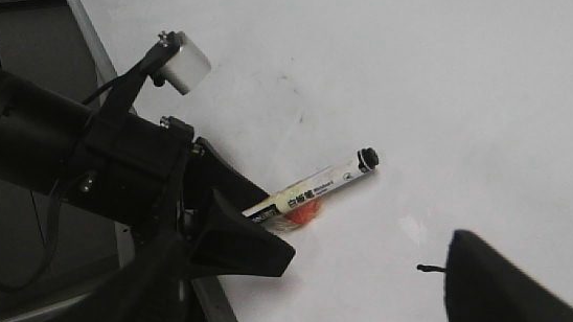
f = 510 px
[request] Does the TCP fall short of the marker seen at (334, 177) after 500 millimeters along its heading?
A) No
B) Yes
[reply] A) No
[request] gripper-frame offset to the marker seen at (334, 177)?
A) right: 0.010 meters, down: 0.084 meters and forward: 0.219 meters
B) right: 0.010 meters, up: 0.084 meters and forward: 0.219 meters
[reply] A) right: 0.010 meters, down: 0.084 meters and forward: 0.219 meters
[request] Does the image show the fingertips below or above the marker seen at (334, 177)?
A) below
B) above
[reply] A) below
